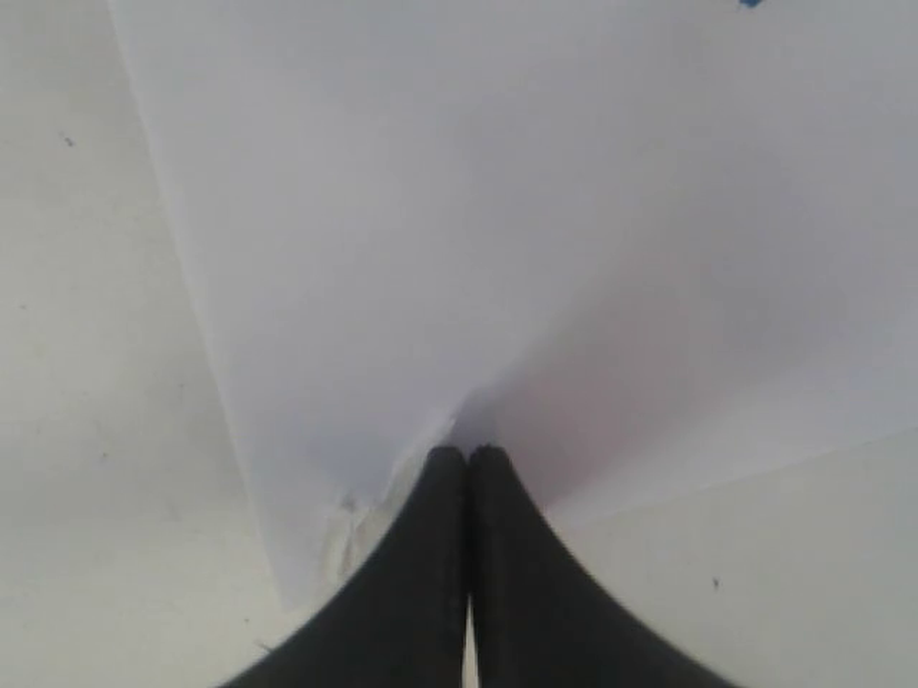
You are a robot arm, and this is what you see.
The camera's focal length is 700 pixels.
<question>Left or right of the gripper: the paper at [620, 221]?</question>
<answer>My answer: right.</answer>
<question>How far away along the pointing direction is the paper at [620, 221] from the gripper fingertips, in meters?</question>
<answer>Around 0.021 metres forward.</answer>
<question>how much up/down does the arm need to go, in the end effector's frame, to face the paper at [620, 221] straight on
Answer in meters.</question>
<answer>A correction of 0.043 metres up.</answer>
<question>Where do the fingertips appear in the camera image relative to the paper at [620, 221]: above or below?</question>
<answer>The fingertips appear below the paper at [620, 221] in the camera image.</answer>
